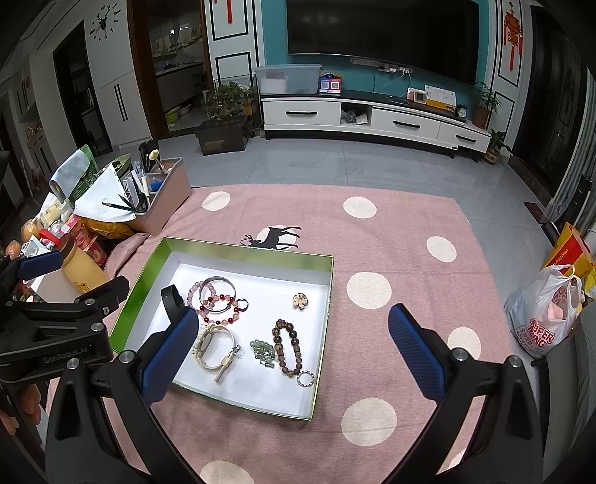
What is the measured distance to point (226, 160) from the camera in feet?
5.259

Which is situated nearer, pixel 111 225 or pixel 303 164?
pixel 111 225

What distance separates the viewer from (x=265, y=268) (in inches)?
13.53

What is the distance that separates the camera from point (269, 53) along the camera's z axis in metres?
1.438

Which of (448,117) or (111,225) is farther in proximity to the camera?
(448,117)

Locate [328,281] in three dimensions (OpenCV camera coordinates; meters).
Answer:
(0.051, 0.060, 0.343)

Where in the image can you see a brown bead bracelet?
[287,346]

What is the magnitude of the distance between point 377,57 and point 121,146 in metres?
3.043

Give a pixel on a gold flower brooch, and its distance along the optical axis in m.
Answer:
(300,301), 0.323 m

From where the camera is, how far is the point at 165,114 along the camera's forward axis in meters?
2.296

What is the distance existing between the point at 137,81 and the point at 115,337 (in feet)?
8.793

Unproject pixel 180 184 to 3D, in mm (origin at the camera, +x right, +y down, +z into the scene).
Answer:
(-275, -138, 492)

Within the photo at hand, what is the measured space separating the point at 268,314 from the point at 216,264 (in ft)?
0.395

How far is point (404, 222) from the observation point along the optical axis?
1.464 ft

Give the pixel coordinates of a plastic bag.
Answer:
(548, 317)

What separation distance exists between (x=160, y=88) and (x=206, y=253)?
9.969 feet

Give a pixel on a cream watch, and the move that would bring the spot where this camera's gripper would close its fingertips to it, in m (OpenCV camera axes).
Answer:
(216, 348), offset (-0.111, 0.114, 0.155)

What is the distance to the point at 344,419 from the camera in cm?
21.7

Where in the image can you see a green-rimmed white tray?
(328, 283)

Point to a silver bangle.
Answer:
(217, 287)

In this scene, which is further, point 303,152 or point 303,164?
point 303,152

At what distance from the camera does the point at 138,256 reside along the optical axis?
0.405m

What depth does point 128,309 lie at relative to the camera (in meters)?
0.257
